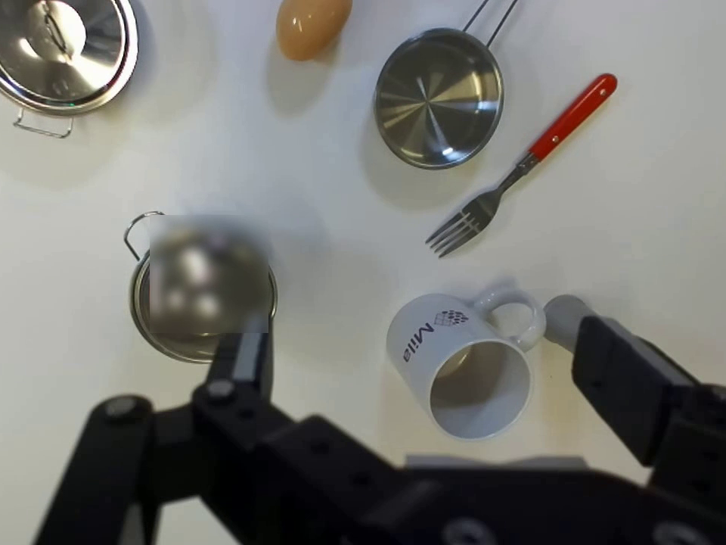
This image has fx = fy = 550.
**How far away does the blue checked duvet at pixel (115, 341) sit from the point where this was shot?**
I can't find the blue checked duvet in this picture.

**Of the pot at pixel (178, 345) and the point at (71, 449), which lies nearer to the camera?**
Weighing the pot at pixel (178, 345) against the point at (71, 449) for camera distance, the nearer is the pot at pixel (178, 345).

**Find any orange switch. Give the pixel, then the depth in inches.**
I'd need a view that shows the orange switch, and this one doesn't.

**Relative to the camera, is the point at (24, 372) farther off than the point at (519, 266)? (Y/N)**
N

